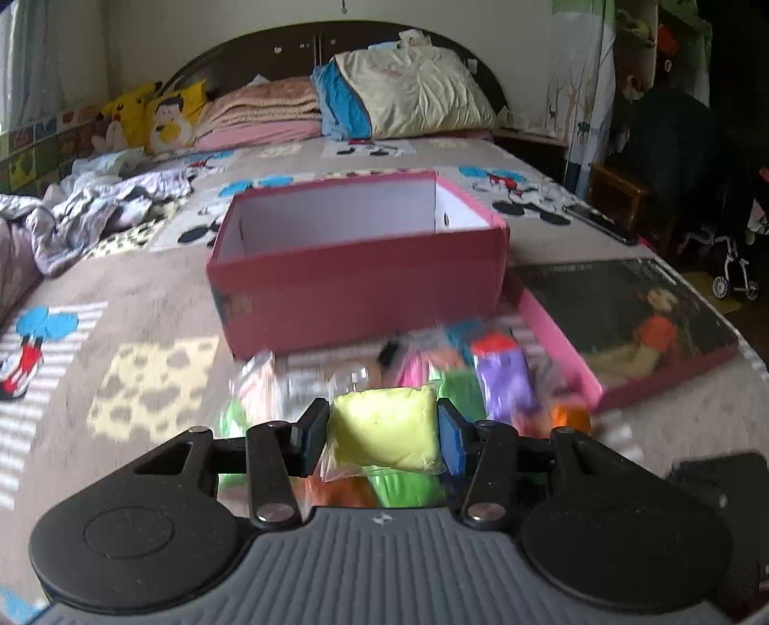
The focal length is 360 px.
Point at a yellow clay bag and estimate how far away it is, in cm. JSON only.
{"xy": [386, 426], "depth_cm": 13.6}
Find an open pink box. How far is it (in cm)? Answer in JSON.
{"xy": [358, 281], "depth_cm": 30.8}
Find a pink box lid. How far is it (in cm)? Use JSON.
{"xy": [620, 331], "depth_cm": 30.6}
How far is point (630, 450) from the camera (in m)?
0.24
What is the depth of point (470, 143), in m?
1.14
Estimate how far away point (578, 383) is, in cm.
28.2
